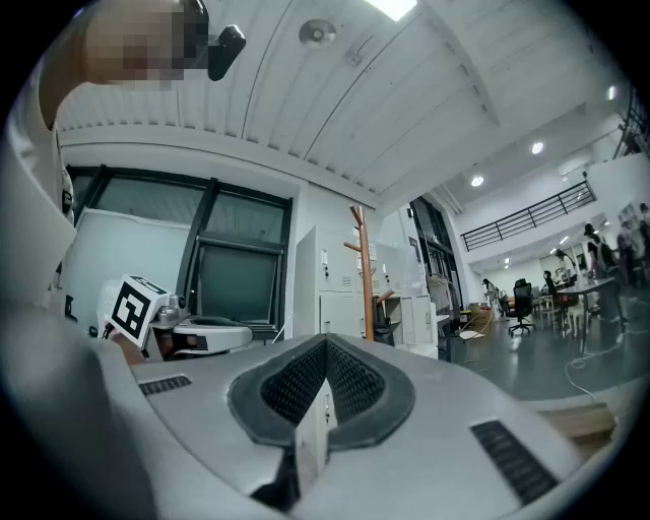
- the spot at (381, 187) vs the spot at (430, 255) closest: spot at (381, 187)
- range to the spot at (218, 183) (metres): 1.45
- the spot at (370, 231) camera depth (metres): 2.02
